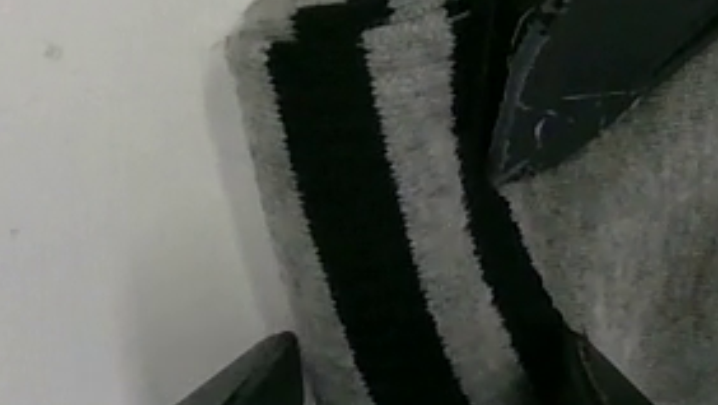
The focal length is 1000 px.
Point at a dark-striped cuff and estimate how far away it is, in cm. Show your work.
Location: (418, 301)
Opposite edges: (292, 294), (516, 235)
Apparent size = sqrt((516 - 292)^2 + (294 - 235)^2) = 232 px
Real size: about 3.2 cm
Depth = focal length * real size / apparent size = 1000 * 3.2 / 232 = 13.8 cm
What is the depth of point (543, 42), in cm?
10.9
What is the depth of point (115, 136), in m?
0.138
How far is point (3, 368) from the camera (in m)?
0.144
